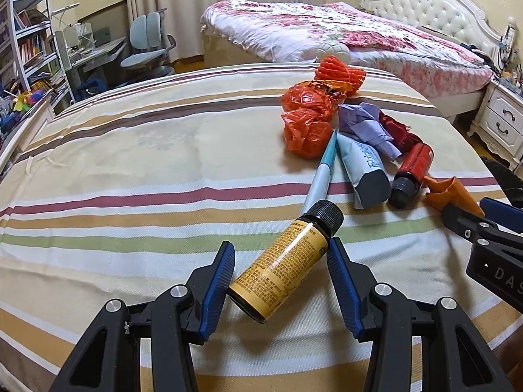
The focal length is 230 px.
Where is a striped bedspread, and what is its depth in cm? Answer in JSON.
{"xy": [126, 169], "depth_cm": 18.6}
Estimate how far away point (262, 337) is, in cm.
10.1
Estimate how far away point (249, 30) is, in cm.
79.9
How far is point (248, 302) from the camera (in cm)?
8.6
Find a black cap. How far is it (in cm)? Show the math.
Location: (326, 216)
Edge pixels: (314, 204), (340, 226)
Size in pixels = sqrt((340 - 314)**2 + (226 - 204)**2) = 34 px
Real size ~ 1.8 cm
Depth = focal length * real size / size in pixels = 230 * 1.8 / 34 = 12.2 cm
